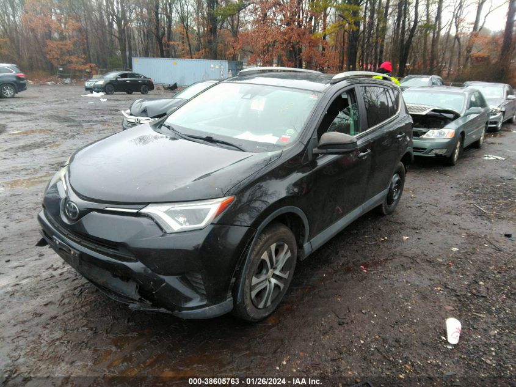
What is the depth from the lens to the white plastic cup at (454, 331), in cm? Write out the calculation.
Edges: (452, 317), (454, 345)
Actual span parallel to the image plane ≈ 22.2 cm
Span in the image = sqrt((454 - 452)^2 + (345 - 317)^2) = 28 px
Focal length ≈ 360 px
Distance from the camera = focal length * actual span / span in the image = 360 * 22.2 / 28 = 285.4 cm
